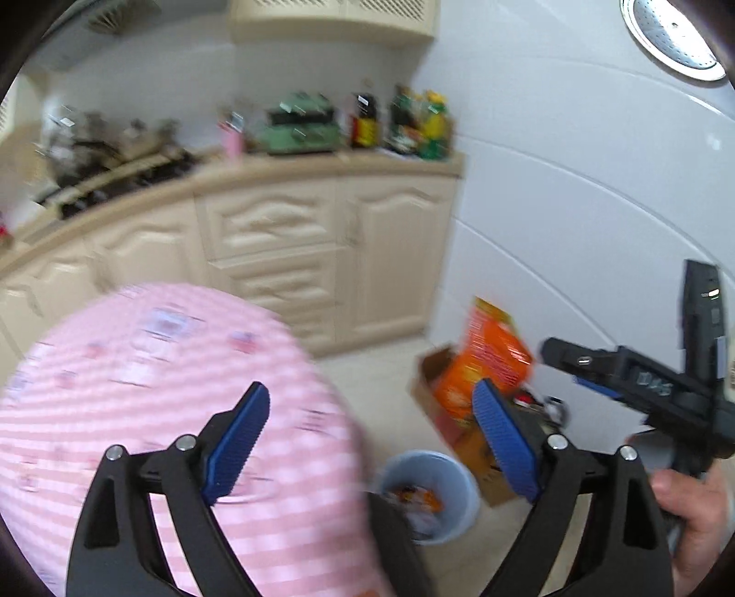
depth check: the tiled floor at pixel (368, 368) vs point (158, 391), which is farther Answer: The tiled floor at pixel (368, 368)
What distance is there between the white wall at pixel (573, 207) and the pale blue bin at pixel (463, 487)? Report lengths in millimeters. Answer: 723 millimeters
The pink checked cloth at pixel (161, 391) and the pale blue bin at pixel (463, 487): which one is nearer to the camera? Answer: The pink checked cloth
Which one is more distant from the lens: point (412, 324) or the white wall at pixel (573, 207)? Answer: Point (412, 324)
Point (185, 412) nearer to the lens than point (289, 92)? (Y/N) Answer: Y
